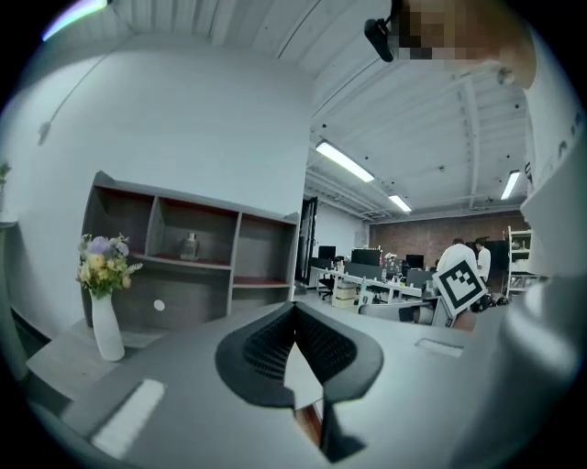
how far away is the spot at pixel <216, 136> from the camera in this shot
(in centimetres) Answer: 53.7 cm
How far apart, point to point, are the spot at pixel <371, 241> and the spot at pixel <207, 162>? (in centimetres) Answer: 528.0 cm
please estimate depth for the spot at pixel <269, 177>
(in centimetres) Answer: 67.6 cm
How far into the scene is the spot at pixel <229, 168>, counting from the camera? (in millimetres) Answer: 574 mm
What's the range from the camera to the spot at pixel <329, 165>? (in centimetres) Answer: 241.0 cm
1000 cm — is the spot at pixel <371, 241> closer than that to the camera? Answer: yes
